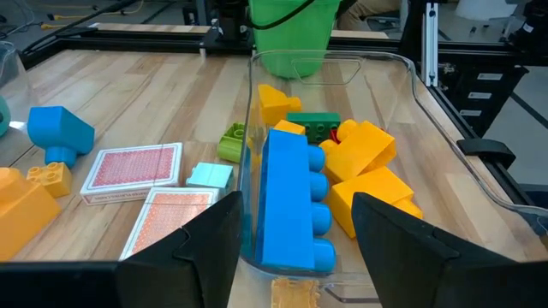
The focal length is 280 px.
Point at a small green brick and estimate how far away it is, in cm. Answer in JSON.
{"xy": [318, 122], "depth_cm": 32.1}
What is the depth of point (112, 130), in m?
0.369
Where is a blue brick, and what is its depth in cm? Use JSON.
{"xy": [62, 133], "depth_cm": 28.5}
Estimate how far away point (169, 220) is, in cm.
23.9
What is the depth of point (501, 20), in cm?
323.0
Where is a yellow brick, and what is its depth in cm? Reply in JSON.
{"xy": [52, 175], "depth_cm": 27.5}
